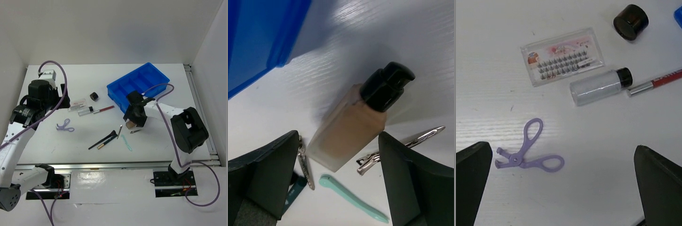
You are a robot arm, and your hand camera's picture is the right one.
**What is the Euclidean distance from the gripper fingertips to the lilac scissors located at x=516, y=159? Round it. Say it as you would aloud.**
twenty-six centimetres

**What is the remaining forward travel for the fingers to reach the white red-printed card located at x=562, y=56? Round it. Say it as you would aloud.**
twenty-six centimetres

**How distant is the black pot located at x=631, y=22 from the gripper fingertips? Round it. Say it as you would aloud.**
thirty-one centimetres

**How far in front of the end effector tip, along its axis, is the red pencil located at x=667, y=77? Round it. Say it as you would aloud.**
twenty-four centimetres

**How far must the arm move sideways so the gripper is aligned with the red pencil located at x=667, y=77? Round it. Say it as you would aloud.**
right by sixteen centimetres

